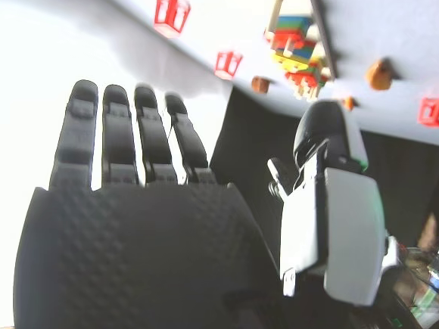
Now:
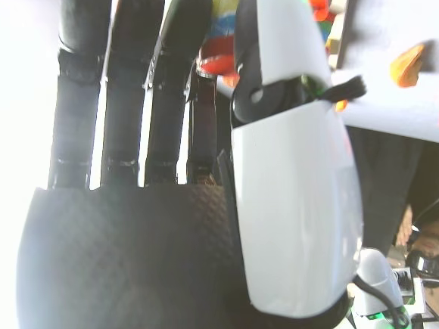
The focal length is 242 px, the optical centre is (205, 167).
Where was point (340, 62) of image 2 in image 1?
[335, 73]
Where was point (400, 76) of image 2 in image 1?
[371, 81]
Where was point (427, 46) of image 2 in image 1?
[385, 60]
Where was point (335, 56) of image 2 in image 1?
[328, 68]
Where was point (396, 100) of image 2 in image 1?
[390, 104]
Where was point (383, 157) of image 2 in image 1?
[405, 168]
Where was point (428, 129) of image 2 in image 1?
[431, 134]
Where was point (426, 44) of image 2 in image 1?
[383, 58]
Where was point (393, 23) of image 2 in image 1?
[357, 46]
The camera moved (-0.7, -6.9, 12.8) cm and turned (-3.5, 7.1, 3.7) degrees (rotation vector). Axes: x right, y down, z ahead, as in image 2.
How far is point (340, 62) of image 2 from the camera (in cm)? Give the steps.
In image 1: (335, 73)
Lens distortion: small
Corrected for the turn = (335, 73) rotated by (3.5, -7.1, -3.7) degrees = (295, 54)
Shift in x = 295 − 340 = -45 px
Pixels from centre = 295 − 205 = 90 px
Depth = (focal length × move right − pixels from centre × move ahead) ÷ shift = (242 × (-0.7) − 90 × 12.8) ÷ (-45) = (-169.4 − 1152) ÷ (-45) = -1321.4 ÷ (-45) = 29.4 cm
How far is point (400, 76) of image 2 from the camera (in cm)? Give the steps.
In image 1: (371, 81)
Lens distortion: too large to triangulate
Estimated depth ≈ 23.2 cm
